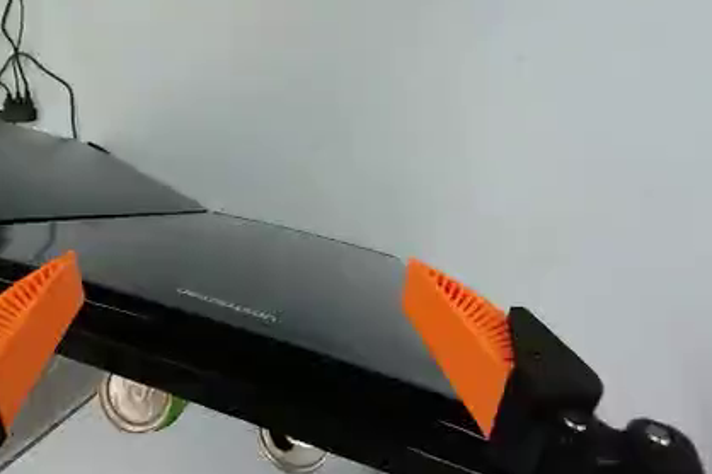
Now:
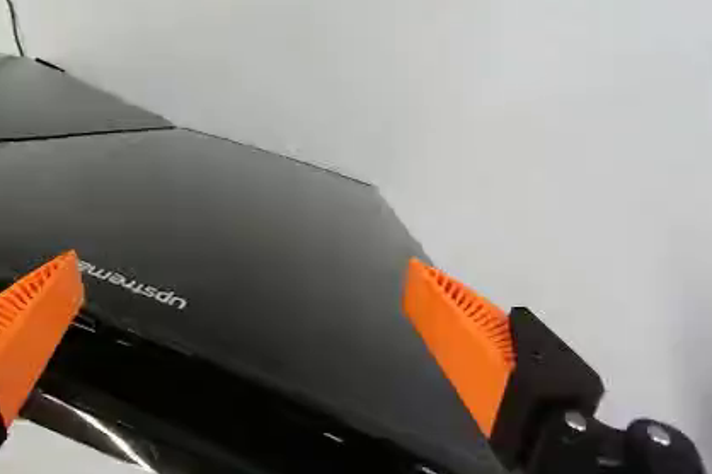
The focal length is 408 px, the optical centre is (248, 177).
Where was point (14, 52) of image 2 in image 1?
[69, 135]
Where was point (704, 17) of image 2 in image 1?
[692, 141]
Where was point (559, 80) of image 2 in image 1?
[564, 191]
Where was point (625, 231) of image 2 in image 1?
[640, 339]
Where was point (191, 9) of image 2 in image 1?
[231, 109]
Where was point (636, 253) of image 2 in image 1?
[653, 362]
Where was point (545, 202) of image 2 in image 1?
[560, 305]
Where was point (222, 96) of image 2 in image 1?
[253, 186]
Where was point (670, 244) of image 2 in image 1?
[685, 354]
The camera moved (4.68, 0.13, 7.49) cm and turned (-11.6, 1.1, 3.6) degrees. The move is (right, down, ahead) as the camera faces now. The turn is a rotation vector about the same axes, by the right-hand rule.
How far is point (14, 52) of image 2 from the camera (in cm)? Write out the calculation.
Same point in image 1: (69, 135)
Lens distortion: small
Without the rotation = (69, 135) rotated by (11.6, -1.1, -3.6) degrees = (47, 60)
Shift in x = 47 - 14 = 33 px
Pixels from centre = 47 - 248 = -201 px
Depth = (focal length * move right - pixels from centre * move ahead) / shift = (408 * 4.68 - (-201) * 7.49) / 33 = (1909.44 - (-1505.49)) / 33 = 3414.93 / 33 = 103.5 cm
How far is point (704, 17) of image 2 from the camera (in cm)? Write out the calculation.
Same point in image 1: (692, 141)
Lens distortion: too large to triangulate
Depth: about 74.6 cm
